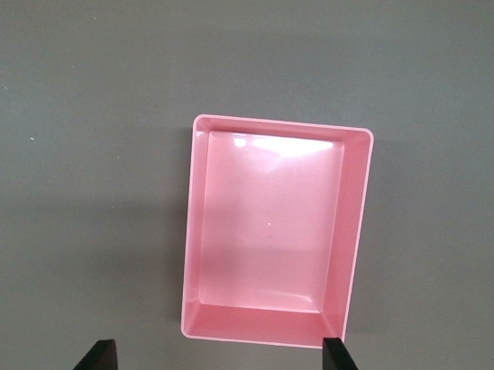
Q1. Estimate the sideways and vertical offset of the pink rectangular plastic bin near (278, 191) from the gripper's line of sight. (in m) Use signs: + is right and up.
A1. 0.073, 0.055

Q2. What's the remaining forward stroke to the pink rectangular plastic bin near (278, 191), in m?
A2. 0.416

